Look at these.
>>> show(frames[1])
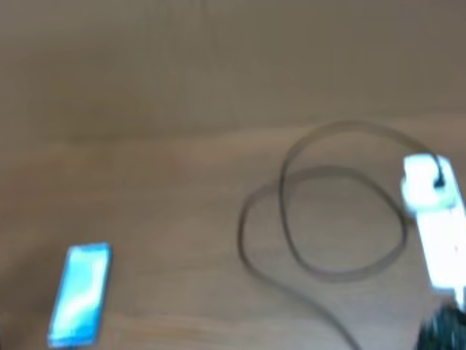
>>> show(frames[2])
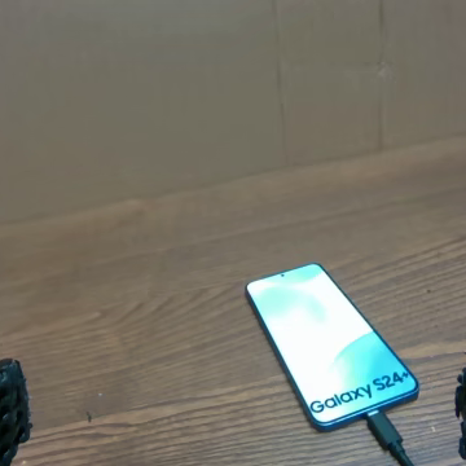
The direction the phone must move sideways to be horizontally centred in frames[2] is left.
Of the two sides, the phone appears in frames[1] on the left.
